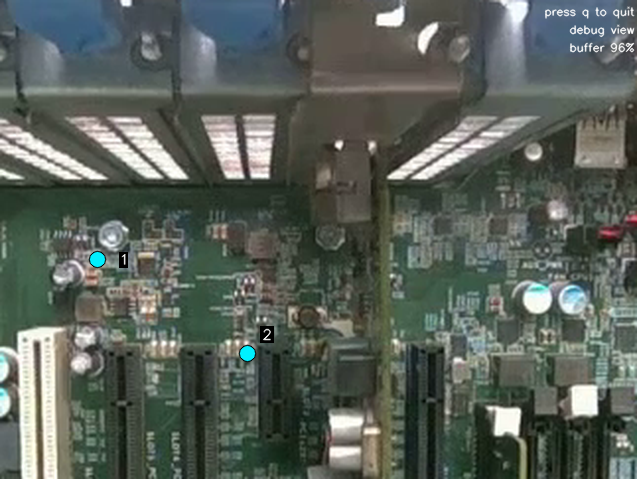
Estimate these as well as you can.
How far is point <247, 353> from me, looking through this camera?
Somewhere near 21.2 centimetres.
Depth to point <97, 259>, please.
Around 21.1 centimetres.
